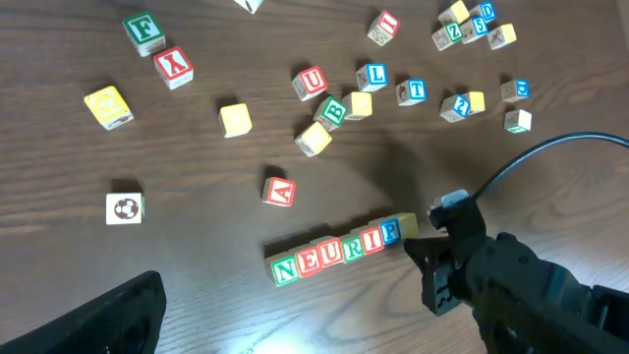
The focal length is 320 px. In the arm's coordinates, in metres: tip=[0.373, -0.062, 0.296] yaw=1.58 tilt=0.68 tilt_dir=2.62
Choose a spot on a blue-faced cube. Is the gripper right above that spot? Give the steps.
Blue-faced cube: at (371, 78)
Spot straight below the gripper: (215, 233)
Error right in the image ≈ 0.192 m
Error up in the image ≈ 0.209 m
Image right, in the arm's axes = (cos(yaw), sin(yaw)) = (cos(1.58), sin(1.58)) = (-0.009, 1.000)
Image up, in the arm's axes = (-sin(yaw), cos(yaw)) = (-1.000, -0.009)
Move = error right * image right + error up * image up = 0.192 * (-0.009, 1.000) + 0.209 * (-1.000, -0.009) = (-0.211, 0.190) m
Goal = tip + move = (0.373, -0.062) + (-0.211, 0.190) = (0.162, 0.128) m
Length of the move = sqrt((-0.211)^2 + 0.190^2) = 0.284 m
Lined up (within 0.02 m)? 0.284 >= 0.02, so no
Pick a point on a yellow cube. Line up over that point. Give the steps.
Yellow cube: at (234, 119)
Spot straight below the gripper: (215, 233)
Error right in the image ≈ 0.011 m
Error up in the image ≈ 0.130 m
Image right, in the arm's axes = (cos(yaw), sin(yaw)) = (cos(1.58), sin(1.58)) = (-0.009, 1.000)
Image up, in the arm's axes = (-sin(yaw), cos(yaw)) = (-1.000, -0.009)
Move = error right * image right + error up * image up = 0.011 * (-0.009, 1.000) + 0.130 * (-1.000, -0.009) = (-0.130, 0.010) m
Goal = tip + move = (0.373, -0.062) + (-0.130, 0.010) = (0.243, -0.052) m
Length of the move = sqrt((-0.130)^2 + 0.010^2) = 0.130 m
Lined up before moving (within 0.02 m)? 0.130 >= 0.02, so no
